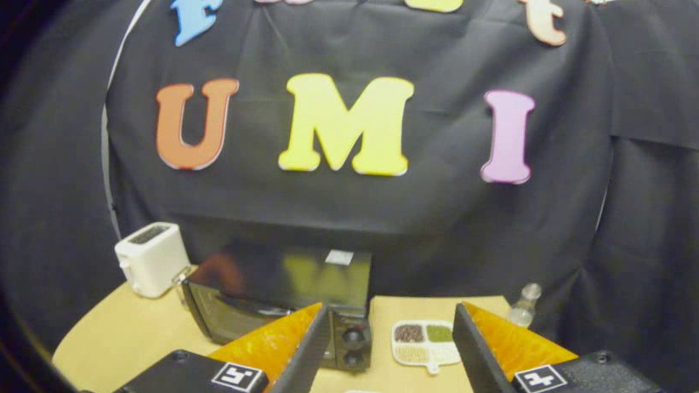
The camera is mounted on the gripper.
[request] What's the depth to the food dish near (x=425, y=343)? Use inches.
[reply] about 19.5 inches
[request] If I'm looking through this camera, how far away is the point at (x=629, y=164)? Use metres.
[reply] about 0.517 metres
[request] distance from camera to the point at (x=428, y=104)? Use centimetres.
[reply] about 68.8 centimetres
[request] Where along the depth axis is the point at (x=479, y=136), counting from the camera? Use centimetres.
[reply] about 67.9 centimetres
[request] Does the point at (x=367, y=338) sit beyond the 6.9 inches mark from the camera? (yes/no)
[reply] yes
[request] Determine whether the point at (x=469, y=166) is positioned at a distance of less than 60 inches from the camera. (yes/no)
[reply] yes
